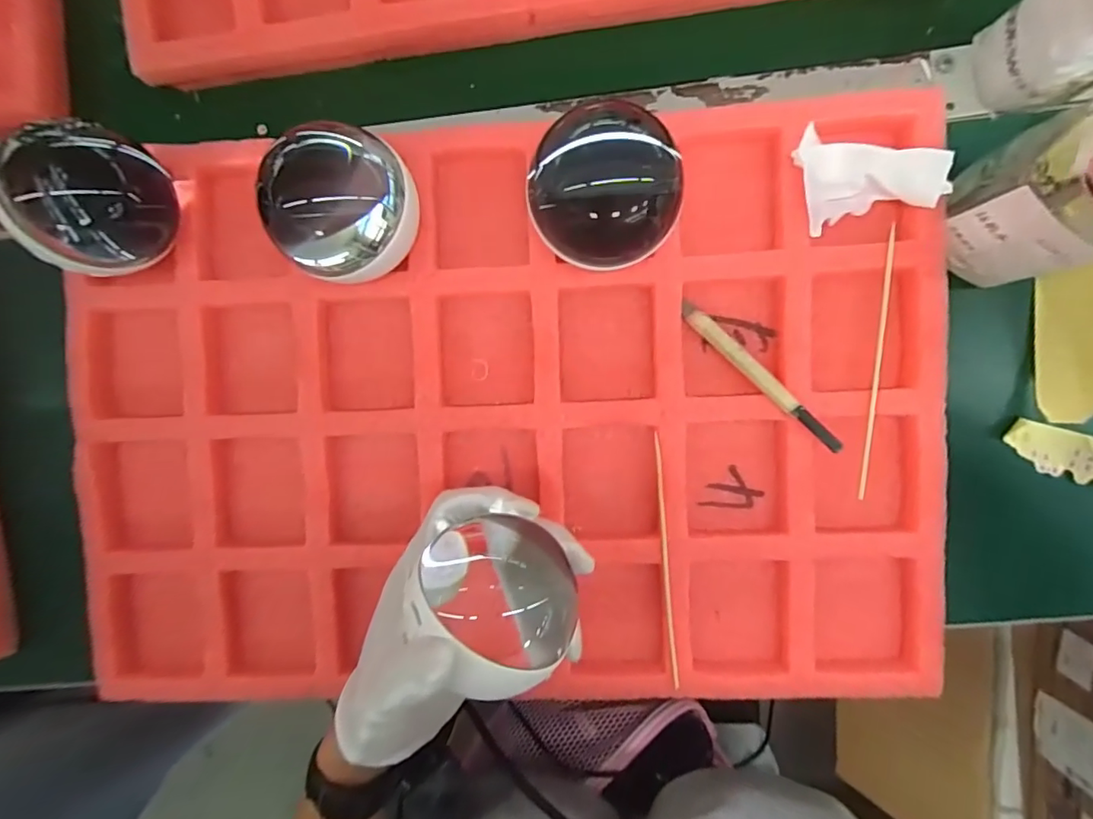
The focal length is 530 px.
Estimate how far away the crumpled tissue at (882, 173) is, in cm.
28.1
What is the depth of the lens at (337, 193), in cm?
27.3
